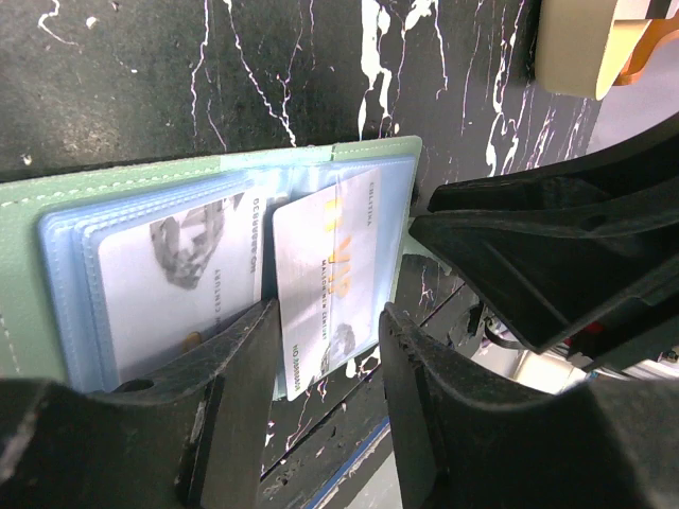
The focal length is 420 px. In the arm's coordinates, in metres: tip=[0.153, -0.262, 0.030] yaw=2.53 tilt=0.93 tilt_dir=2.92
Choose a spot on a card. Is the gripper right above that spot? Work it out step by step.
Card: pixel (340, 255)
Where the gripper would land: (306, 299)
Offset right in the image: about 0.020 m
Offset up in the image: about 0.010 m
Image right, in the arm's axes = (cos(yaw), sin(yaw)) = (cos(2.53), sin(2.53)) = (-0.819, 0.574)
Image up, in the arm's axes = (-sin(yaw), cos(yaw)) = (-0.574, -0.819)
Move = offset right * image right + offset up * image up = 0.020 * (-0.819, 0.574) + 0.010 * (-0.574, -0.819) = (-0.022, 0.003) m
New position = tip + move = (0.153, -0.262) + (-0.022, 0.003) = (0.131, -0.259) m
Length of the move = sqrt((-0.022)^2 + 0.003^2) = 0.022 m
Lined up (within 0.02 m)? 0.022 >= 0.02, so no
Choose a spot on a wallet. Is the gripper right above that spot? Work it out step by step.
Wallet: pixel (106, 182)
Where the gripper would land: (306, 299)
Offset right in the image: about -0.054 m
Offset up in the image: about 0.061 m
Image right, in the arm's axes = (cos(yaw), sin(yaw)) = (cos(2.53), sin(2.53)) = (-0.819, 0.574)
Image up, in the arm's axes = (-sin(yaw), cos(yaw)) = (-0.574, -0.819)
Move = offset right * image right + offset up * image up = -0.054 * (-0.819, 0.574) + 0.061 * (-0.574, -0.819) = (0.009, -0.081) m
New position = tip + move = (0.153, -0.262) + (0.009, -0.081) = (0.162, -0.343) m
Length of the move = sqrt(0.009^2 + (-0.081)^2) = 0.081 m
Lined up (within 0.02 m)? 0.081 >= 0.02, so no
